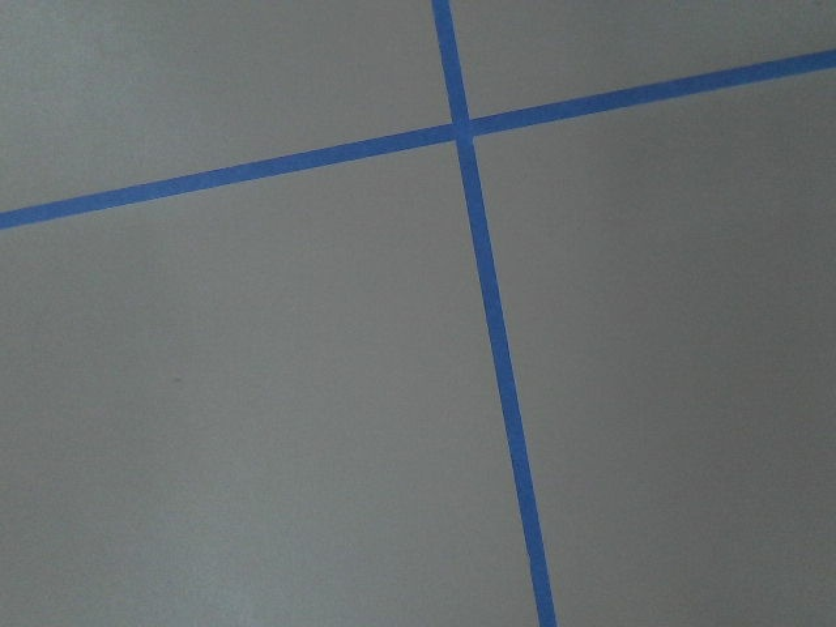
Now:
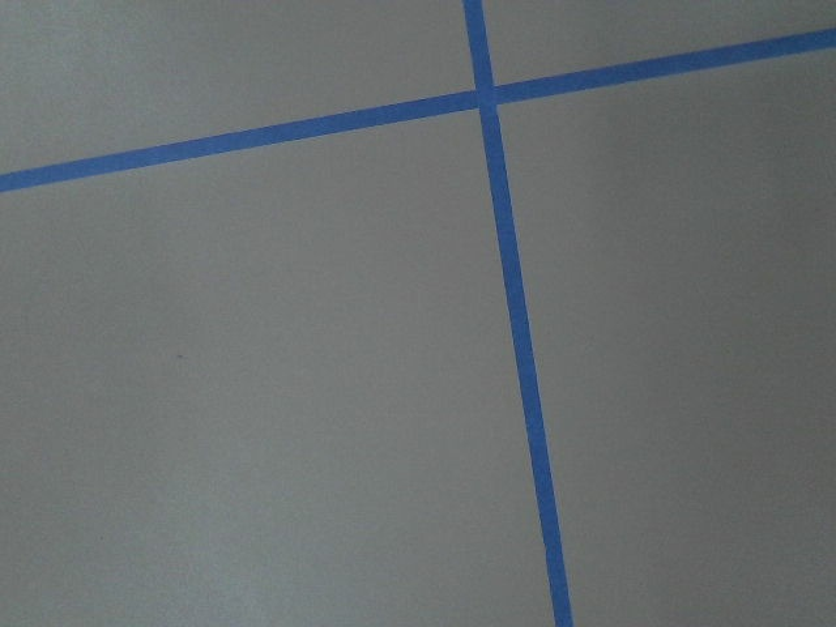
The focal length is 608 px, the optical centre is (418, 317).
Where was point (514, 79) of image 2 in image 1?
[490, 111]
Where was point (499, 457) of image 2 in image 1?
[483, 466]
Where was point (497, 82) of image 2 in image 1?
[473, 116]
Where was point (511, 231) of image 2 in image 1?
[488, 254]
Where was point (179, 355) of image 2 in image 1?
[179, 378]
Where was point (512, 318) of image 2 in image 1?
[492, 334]
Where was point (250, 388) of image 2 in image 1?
[246, 407]
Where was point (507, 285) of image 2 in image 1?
[486, 304]
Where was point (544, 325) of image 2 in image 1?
[521, 341]
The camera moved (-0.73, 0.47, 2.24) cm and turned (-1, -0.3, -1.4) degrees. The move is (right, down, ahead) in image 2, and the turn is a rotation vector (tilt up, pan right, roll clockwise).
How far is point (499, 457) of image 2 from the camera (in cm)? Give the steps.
Match in image 1: (483, 466)
Lens distortion: small
With the camera's turn undone = (483, 466) rotated by (1, 0.3, 1.4) degrees = (482, 456)
Shift in x = 482 - 499 = -17 px
Pixels from centre = 482 - 418 = 64 px
Depth = (focal length * move right - pixels from centre * move ahead) / shift = (608 * (-0.73) - 64 * 2.24) / (-17) = (-443.84 - 143.36) / (-17) = -587.2 / (-17) = 34.5 cm
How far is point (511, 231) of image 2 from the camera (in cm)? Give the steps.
Match in image 1: (488, 254)
Lens distortion: small
With the camera's turn undone = (488, 254) rotated by (1, 0.3, 1.4) degrees = (493, 245)
Shift in x = 493 - 511 = -18 px
Pixels from centre = 493 - 418 = 75 px
Depth = (focal length * move right - pixels from centre * move ahead) / shift = (608 * (-0.73) - 75 * 2.24) / (-18) = (-443.84 - 168) / (-18) = -611.84 / (-18) = 34.0 cm
